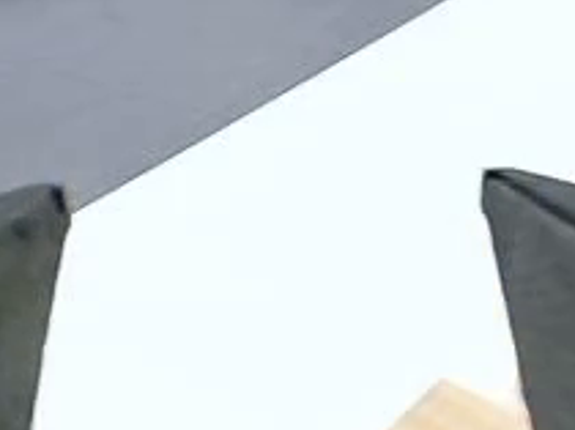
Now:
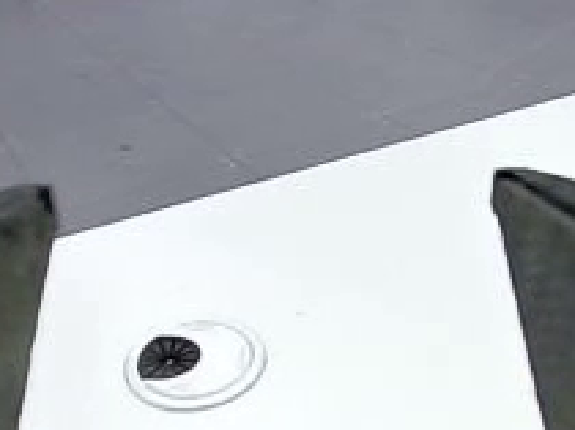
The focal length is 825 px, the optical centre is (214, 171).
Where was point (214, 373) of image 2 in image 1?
out of view
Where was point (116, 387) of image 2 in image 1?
out of view
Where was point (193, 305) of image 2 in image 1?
out of view
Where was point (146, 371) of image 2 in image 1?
out of view
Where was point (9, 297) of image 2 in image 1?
on the gripper
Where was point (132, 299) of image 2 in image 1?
out of view
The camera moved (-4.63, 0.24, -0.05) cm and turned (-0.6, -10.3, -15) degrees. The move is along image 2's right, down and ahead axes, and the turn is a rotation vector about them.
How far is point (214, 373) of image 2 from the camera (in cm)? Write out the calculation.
In image 1: out of view, so can't triangulate
Depth: about 37.2 cm
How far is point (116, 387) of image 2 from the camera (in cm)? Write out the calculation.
In image 1: out of view, so can't triangulate
Depth: about 36.8 cm
